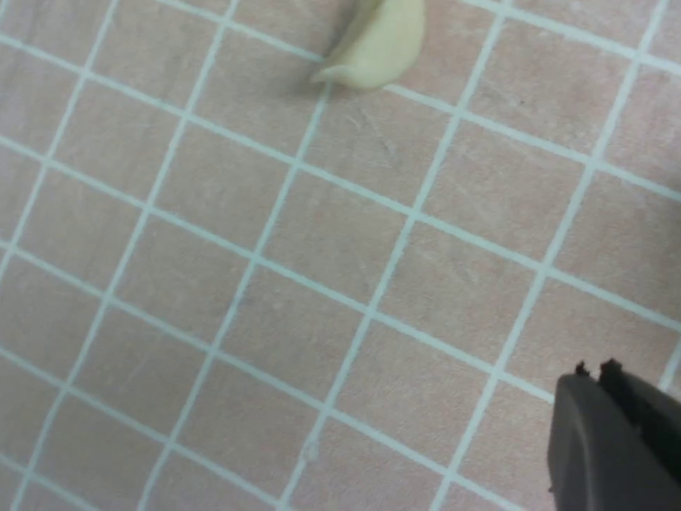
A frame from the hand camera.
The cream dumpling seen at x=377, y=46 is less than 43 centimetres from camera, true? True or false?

True

